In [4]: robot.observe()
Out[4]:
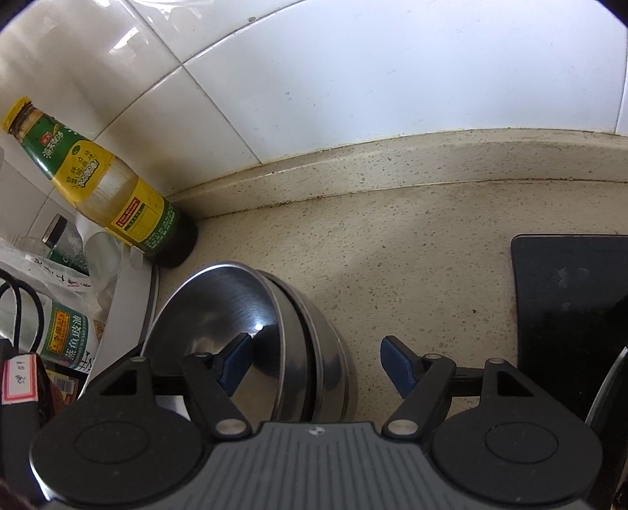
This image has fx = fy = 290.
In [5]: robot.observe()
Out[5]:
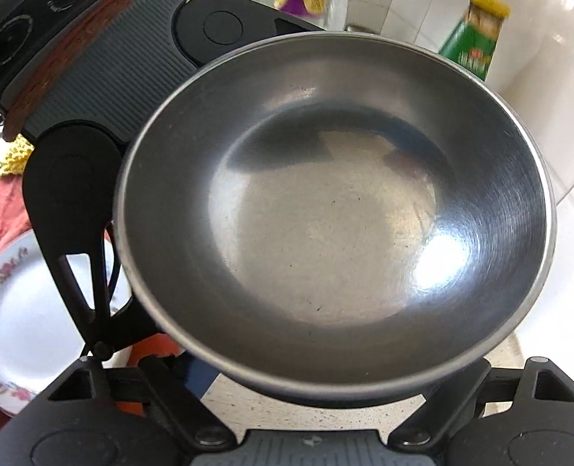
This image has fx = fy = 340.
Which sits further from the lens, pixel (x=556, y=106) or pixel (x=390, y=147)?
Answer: pixel (x=556, y=106)
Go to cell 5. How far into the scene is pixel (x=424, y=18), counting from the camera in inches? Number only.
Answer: 16.7
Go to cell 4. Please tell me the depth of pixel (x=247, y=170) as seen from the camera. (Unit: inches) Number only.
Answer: 10.5
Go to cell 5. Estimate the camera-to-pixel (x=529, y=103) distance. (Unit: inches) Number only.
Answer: 10.6
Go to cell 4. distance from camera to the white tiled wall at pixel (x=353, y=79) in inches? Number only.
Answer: 6.5
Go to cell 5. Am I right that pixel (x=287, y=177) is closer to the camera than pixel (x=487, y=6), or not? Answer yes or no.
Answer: yes
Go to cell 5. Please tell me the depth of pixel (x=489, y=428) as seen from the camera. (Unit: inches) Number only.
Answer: 1.9
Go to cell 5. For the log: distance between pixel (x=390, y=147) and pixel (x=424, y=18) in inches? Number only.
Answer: 18.8
